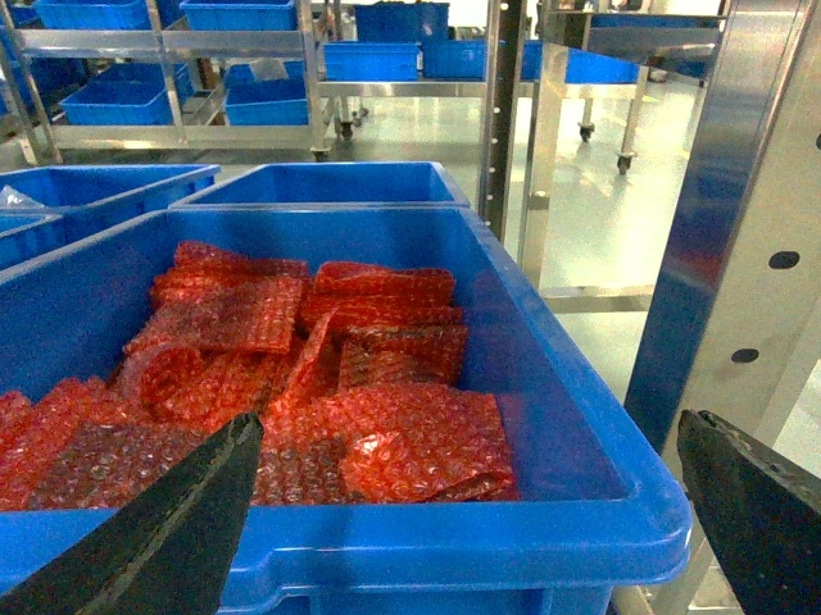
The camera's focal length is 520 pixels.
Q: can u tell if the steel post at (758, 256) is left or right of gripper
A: right
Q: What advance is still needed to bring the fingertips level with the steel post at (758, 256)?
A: 12.7 cm
